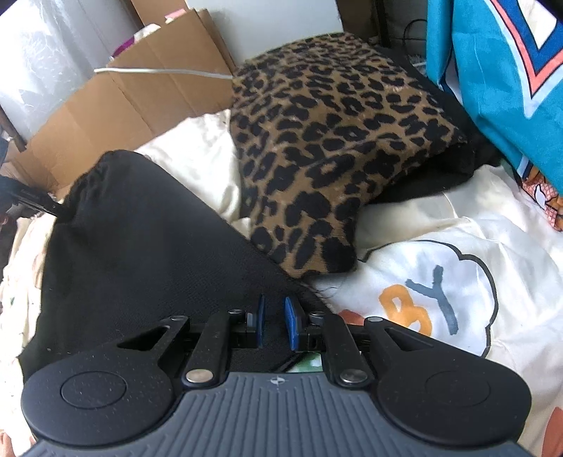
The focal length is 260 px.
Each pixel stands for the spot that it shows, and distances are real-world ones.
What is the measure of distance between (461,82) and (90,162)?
82.7 centimetres

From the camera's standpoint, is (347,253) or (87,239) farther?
(87,239)

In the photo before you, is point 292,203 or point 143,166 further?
point 143,166

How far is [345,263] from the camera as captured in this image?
167 millimetres

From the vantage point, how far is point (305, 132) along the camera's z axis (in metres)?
0.198

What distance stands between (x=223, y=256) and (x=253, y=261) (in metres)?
0.030

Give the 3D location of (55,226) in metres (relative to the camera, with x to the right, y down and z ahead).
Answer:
(-0.414, -0.019, 0.352)

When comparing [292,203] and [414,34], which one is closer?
[292,203]

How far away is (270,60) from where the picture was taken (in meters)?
0.284

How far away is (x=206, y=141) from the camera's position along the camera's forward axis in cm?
36.3

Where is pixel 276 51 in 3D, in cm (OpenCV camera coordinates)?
(-0.4, -28.7, 33.0)

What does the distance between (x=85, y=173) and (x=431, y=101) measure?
60.3cm

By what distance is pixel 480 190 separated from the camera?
0.182 meters

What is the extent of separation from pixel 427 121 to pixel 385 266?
0.410 feet

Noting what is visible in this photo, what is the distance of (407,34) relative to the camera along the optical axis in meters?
0.399

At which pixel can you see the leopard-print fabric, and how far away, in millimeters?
[334,141], 195 millimeters

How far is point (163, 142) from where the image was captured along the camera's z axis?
1.407 ft

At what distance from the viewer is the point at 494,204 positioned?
17.4 cm
